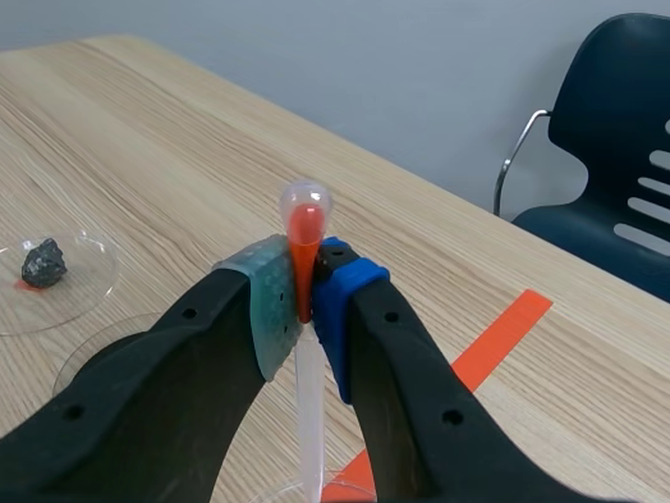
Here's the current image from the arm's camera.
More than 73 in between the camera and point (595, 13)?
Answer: No
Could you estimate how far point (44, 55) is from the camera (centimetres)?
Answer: 63.0 cm
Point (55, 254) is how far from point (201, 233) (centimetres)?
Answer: 9.5 cm
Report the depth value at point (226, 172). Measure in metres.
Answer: 0.441 m
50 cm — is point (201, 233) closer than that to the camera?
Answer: Yes
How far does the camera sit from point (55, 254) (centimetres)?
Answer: 32.0 cm
